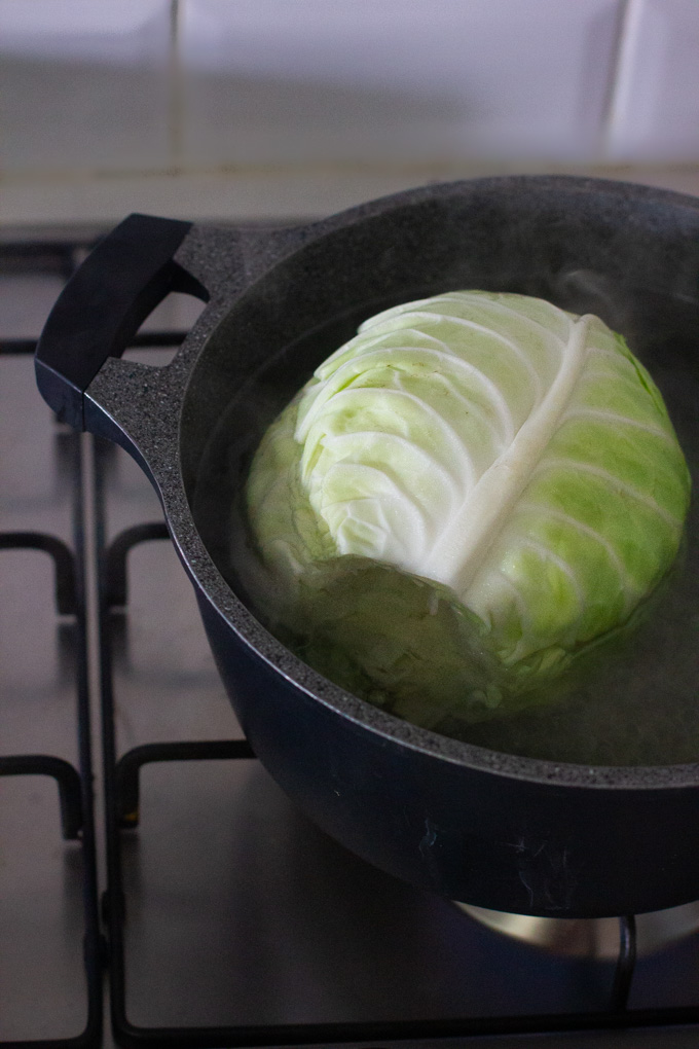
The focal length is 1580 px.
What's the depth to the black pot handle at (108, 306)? Somewhere near 58.8 cm.
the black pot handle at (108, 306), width Roughly 3.1 cm.
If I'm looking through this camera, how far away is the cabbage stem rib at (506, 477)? Roughly 55.5 cm from the viewpoint.
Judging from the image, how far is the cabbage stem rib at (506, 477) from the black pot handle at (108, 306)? It comes to 16.2 cm.
